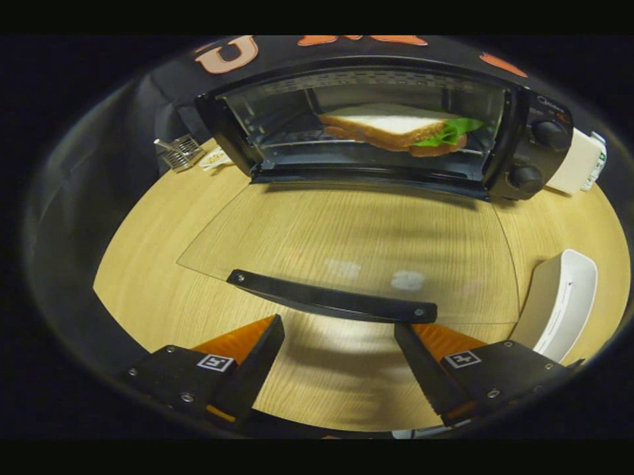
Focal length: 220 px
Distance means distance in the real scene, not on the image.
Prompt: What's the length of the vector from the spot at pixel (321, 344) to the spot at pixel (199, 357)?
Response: around 11.2 centimeters

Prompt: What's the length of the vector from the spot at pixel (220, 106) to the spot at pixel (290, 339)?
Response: around 32.3 centimeters

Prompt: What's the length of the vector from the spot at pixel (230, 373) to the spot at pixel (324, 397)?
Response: around 11.3 centimeters

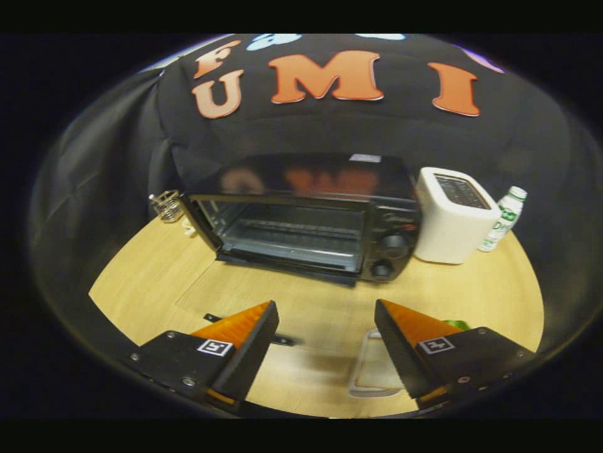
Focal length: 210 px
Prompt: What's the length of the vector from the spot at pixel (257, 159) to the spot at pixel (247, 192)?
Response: around 19.2 centimeters

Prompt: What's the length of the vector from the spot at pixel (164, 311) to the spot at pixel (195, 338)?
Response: around 39.0 centimeters

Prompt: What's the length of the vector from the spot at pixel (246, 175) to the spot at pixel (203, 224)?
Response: around 14.7 centimeters

